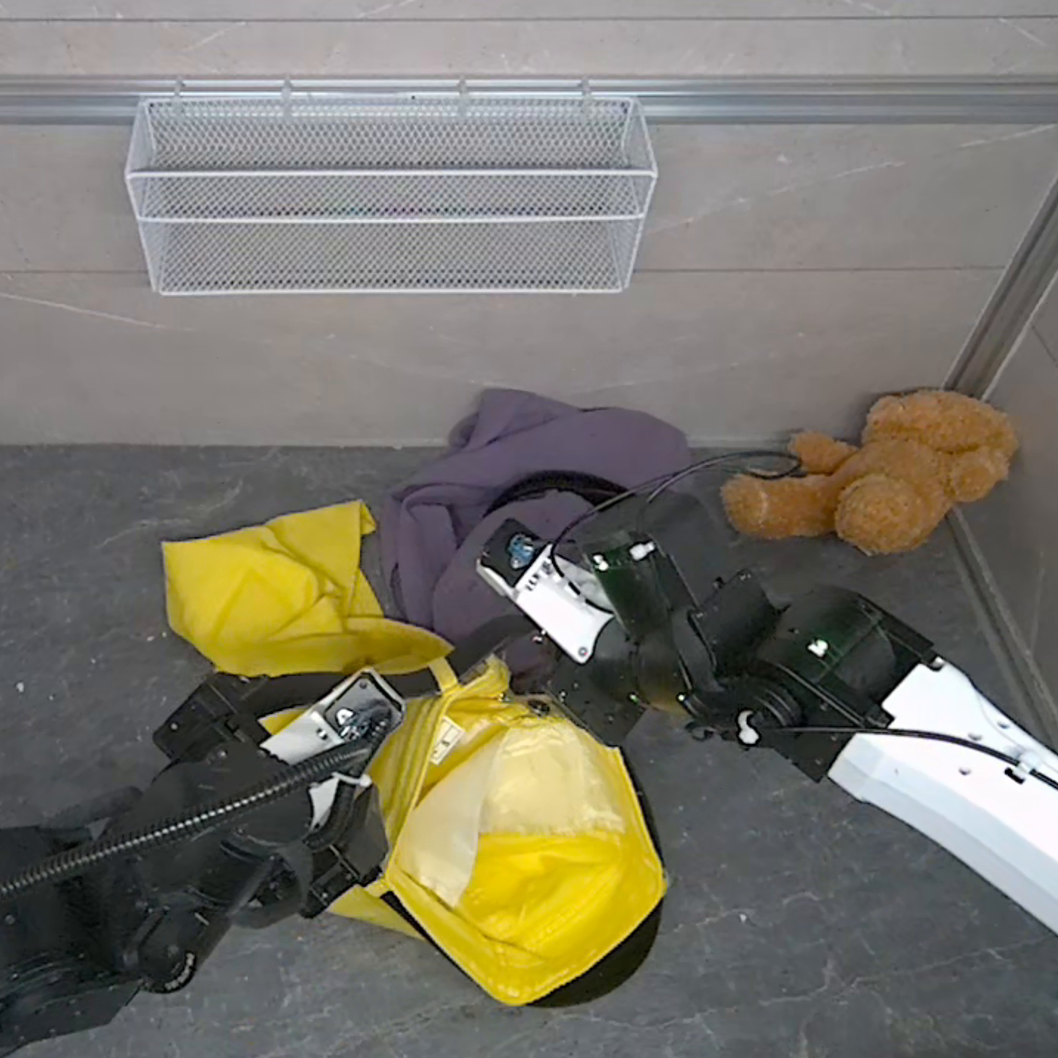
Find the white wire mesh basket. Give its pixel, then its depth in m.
(214, 210), 0.954 m
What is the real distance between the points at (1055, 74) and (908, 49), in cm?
13.6
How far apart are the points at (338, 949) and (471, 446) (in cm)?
55.9
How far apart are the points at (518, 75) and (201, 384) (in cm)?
47.8
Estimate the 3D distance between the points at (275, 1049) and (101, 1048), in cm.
13.4
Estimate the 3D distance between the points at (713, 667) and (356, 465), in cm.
71.9
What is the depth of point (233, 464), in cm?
121.9
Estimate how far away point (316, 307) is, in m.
1.119
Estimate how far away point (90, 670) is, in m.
1.047
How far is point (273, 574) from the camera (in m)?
1.062
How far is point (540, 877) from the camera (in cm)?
88.7
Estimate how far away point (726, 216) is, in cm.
103.7
